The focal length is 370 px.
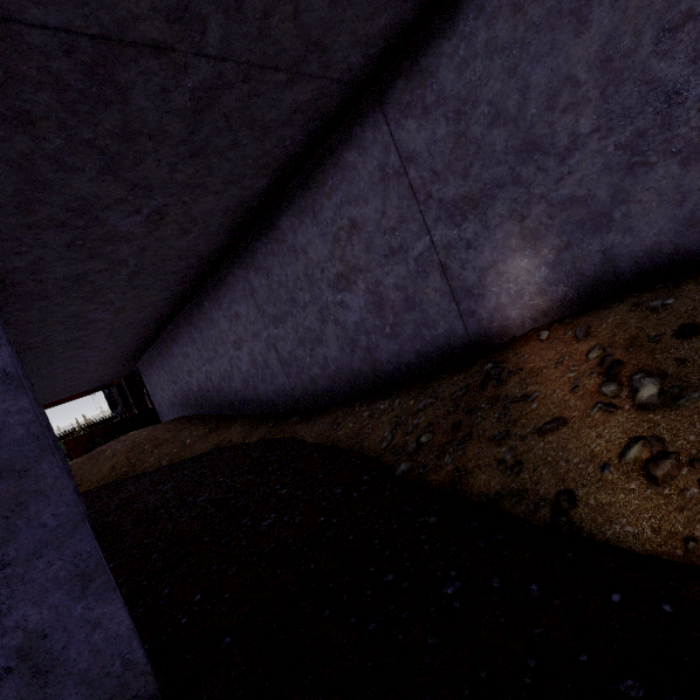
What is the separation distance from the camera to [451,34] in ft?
10.7

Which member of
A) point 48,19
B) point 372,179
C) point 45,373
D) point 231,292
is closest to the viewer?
point 48,19

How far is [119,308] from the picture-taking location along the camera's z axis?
25.4 ft

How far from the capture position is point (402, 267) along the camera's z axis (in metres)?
4.40

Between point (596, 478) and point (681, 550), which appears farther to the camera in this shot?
point (596, 478)

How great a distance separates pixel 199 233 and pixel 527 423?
529 cm

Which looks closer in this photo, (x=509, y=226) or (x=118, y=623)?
(x=118, y=623)

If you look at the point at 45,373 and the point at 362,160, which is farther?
the point at 45,373

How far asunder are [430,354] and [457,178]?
190cm

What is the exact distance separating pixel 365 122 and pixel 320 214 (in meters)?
1.30

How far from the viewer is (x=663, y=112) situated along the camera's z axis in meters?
2.51

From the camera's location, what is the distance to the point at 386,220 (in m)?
4.34

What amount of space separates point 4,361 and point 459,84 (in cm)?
382

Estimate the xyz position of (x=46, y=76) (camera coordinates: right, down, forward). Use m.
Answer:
(-1.98, -1.78, 2.43)

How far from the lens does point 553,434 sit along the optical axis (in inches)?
84.6

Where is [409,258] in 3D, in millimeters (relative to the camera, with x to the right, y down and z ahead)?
(667, -1039, 4285)

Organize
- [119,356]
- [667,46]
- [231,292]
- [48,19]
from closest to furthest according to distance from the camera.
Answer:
[48,19] → [667,46] → [231,292] → [119,356]

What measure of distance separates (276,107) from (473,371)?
10.5 feet

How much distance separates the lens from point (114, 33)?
2.35 metres

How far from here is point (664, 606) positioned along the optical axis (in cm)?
124

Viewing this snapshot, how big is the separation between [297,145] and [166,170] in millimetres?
1506

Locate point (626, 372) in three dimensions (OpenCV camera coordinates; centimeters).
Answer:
(154, 13, 211)

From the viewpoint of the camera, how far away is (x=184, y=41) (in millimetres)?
2596
